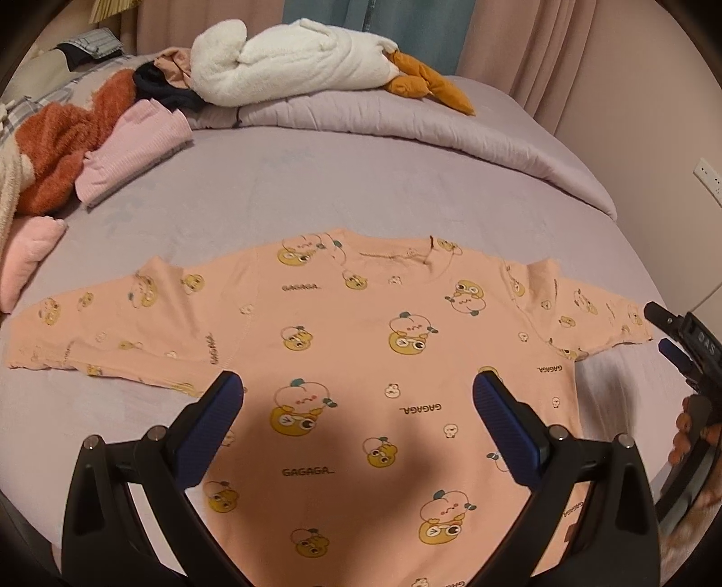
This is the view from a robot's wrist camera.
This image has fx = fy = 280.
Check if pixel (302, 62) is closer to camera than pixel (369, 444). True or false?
false

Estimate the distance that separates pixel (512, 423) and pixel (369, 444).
13.1 centimetres

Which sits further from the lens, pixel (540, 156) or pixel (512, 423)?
pixel (540, 156)

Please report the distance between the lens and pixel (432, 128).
49.1 centimetres

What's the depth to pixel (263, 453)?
16.2 centimetres

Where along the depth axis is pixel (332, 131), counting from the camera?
50.6 centimetres

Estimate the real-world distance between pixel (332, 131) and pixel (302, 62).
17.2 centimetres

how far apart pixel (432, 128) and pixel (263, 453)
60.7 centimetres

